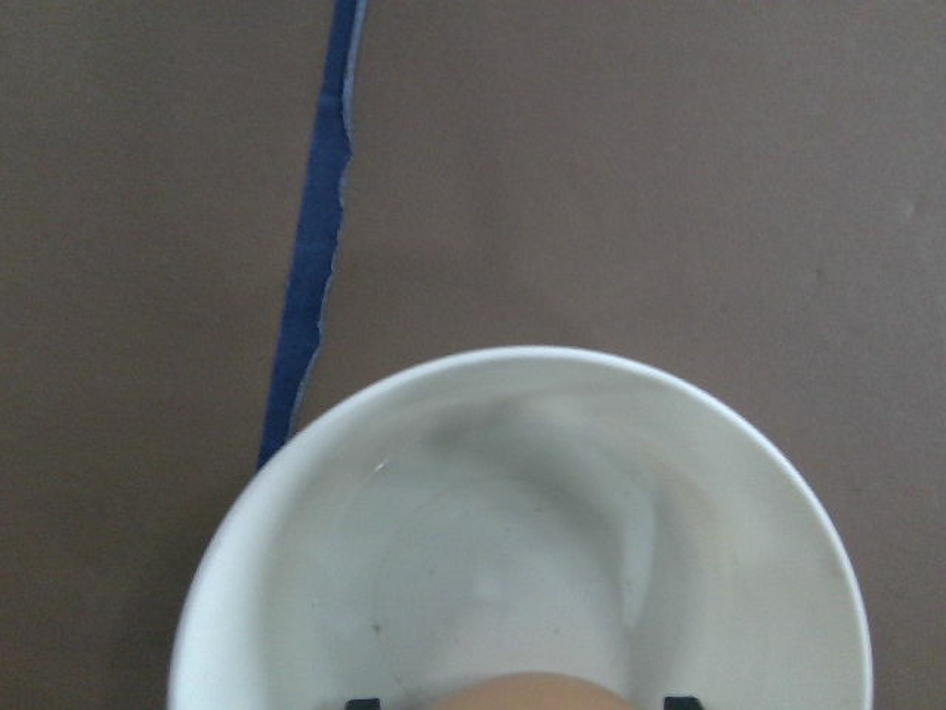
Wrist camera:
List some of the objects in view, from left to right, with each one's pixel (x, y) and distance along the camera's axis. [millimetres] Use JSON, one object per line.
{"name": "blue tape strip", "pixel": [321, 215], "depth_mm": 160}
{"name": "white bowl", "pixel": [453, 522], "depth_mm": 161}

